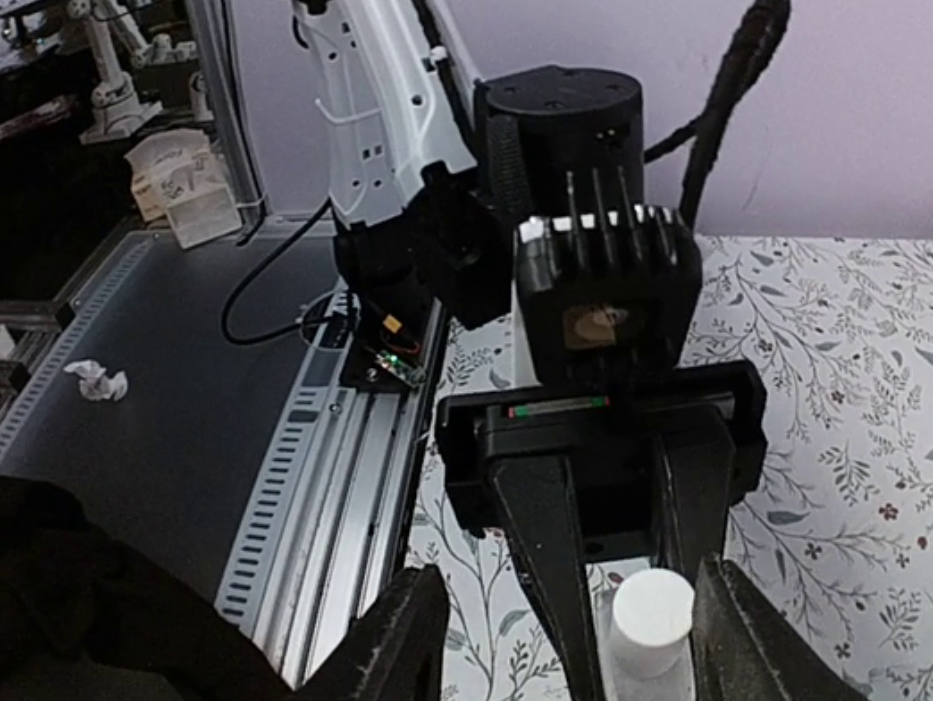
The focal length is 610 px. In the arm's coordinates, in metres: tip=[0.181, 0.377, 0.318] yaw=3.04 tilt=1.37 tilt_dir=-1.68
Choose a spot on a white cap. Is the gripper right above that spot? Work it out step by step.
White cap: pixel (653, 605)
Going straight down, the gripper lands at: (566, 674)
Error right in the image ≈ 0.015 m
Error up in the image ≈ 0.000 m
Image right, in the arm's axes = (cos(yaw), sin(yaw)) = (cos(3.04), sin(3.04)) = (-0.995, 0.101)
Image up, in the arm's axes = (-sin(yaw), cos(yaw)) = (-0.101, -0.995)
Move = error right × image right + error up × image up = 0.015 × (-0.995, 0.101) + 0.000 × (-0.101, -0.995) = (-0.015, 0.002) m
New position = tip + move = (0.181, 0.377) + (-0.015, 0.002) = (0.166, 0.379) m
Length of the move = √((-0.015)² + 0.002²) = 0.015 m
Lined up (within 0.02 m)? 0.015 < 0.02, so yes
